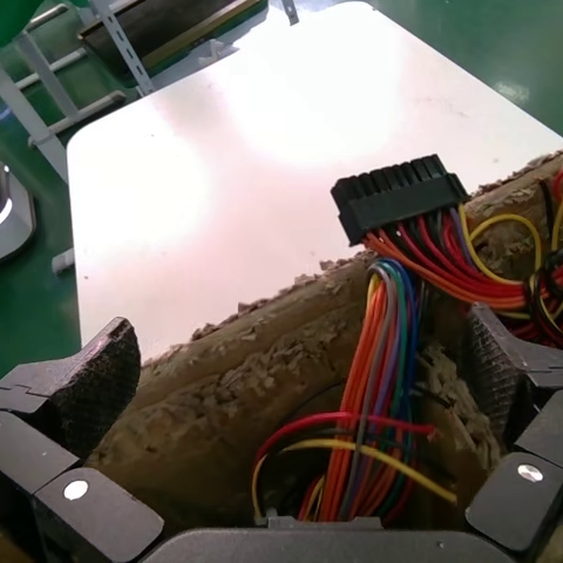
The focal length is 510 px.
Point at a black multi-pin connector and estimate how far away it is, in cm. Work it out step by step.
Position in the image: (395, 197)
Endpoints: (387, 166), (408, 218)
Apparent size = √((408 - 387)² + (218 - 166)²) = 56 px
True size ≈ 1.9 cm
Distance = focal length × true size / apparent size = 510 × 1.9 / 56 = 17.3 cm
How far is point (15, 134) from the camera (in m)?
2.55
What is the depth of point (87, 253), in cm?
69.4
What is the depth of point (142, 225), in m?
0.69
